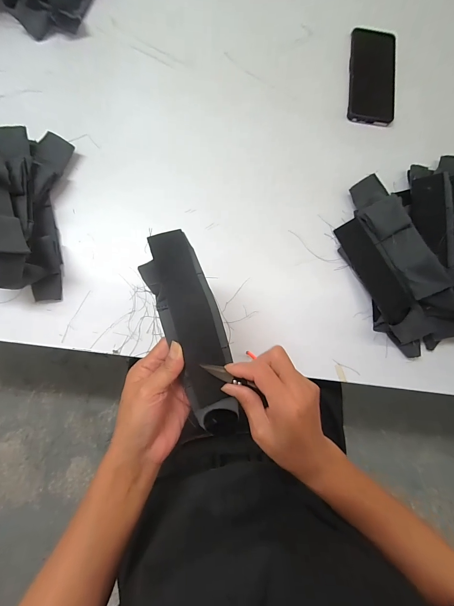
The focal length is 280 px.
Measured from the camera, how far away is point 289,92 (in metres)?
0.478

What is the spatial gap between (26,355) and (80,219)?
933mm

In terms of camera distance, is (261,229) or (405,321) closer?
(405,321)

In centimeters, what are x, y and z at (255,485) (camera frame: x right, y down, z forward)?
(2.8, 17.8, 27.6)

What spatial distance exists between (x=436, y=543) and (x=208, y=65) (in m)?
0.688

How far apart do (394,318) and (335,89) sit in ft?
1.281

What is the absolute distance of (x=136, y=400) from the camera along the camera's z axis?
244 millimetres

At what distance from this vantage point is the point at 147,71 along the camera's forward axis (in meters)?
0.454

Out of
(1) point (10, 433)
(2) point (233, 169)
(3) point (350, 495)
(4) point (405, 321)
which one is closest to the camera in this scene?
(3) point (350, 495)

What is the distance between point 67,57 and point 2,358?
1.105 meters

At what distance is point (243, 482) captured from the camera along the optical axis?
27.5 centimetres

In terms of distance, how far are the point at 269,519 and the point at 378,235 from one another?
38.1cm

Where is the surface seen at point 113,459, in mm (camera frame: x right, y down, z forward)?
(-97, 134, 242)

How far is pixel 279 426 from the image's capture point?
0.773 ft

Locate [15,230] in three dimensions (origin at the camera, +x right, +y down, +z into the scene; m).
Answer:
(-0.245, -0.084, 0.328)

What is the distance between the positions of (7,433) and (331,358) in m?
1.282

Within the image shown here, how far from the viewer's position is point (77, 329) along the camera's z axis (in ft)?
1.297

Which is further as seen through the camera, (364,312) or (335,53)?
(335,53)

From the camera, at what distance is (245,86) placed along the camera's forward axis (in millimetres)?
474

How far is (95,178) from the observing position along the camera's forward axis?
16.76 inches

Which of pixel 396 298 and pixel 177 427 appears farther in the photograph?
pixel 396 298

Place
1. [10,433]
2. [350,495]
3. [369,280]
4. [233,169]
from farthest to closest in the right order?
[10,433]
[233,169]
[369,280]
[350,495]

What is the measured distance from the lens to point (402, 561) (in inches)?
9.55
